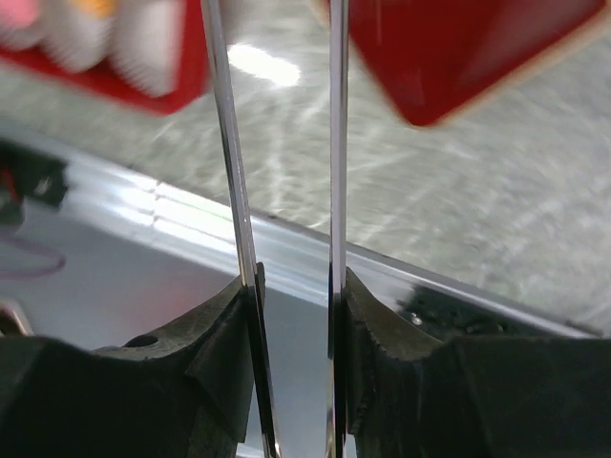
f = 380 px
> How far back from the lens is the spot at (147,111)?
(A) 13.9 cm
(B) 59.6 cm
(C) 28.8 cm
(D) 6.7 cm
(C)
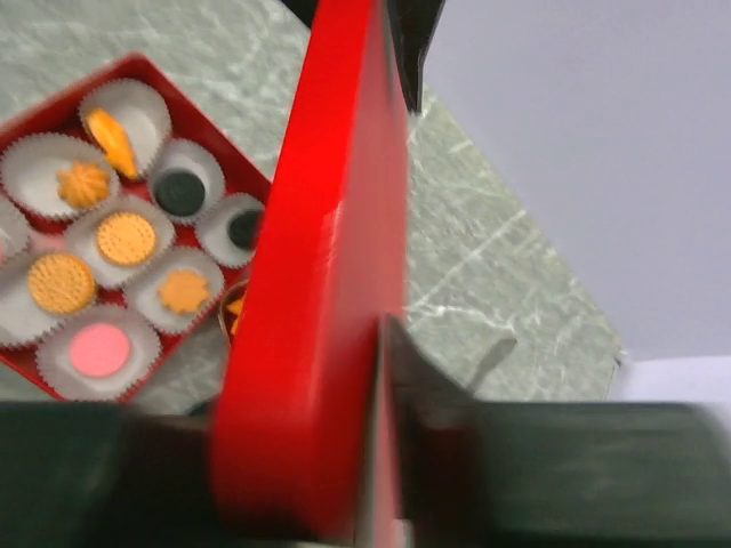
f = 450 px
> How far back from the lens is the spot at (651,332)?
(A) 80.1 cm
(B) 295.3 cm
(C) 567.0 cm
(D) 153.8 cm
(A)
